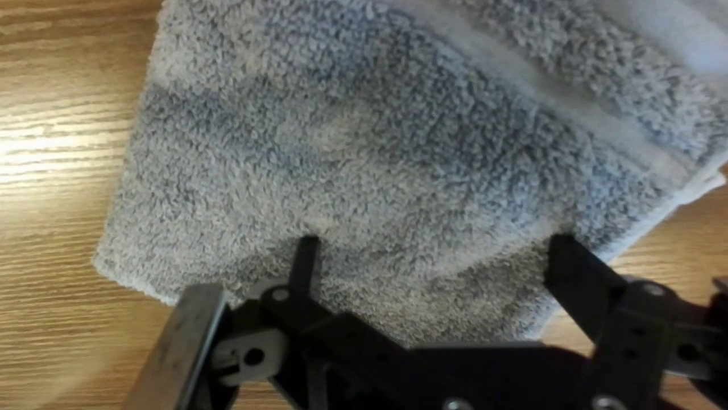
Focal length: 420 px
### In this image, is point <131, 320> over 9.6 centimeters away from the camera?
Yes.

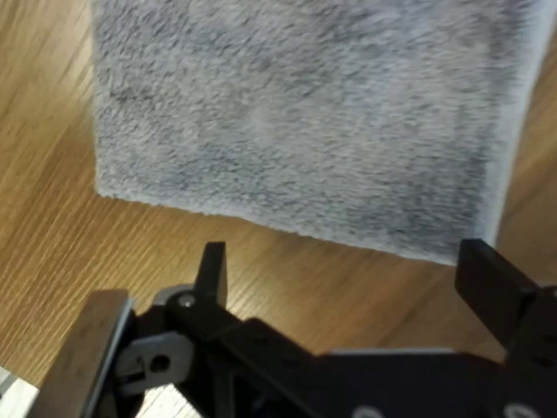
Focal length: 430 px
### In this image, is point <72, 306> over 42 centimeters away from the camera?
No.

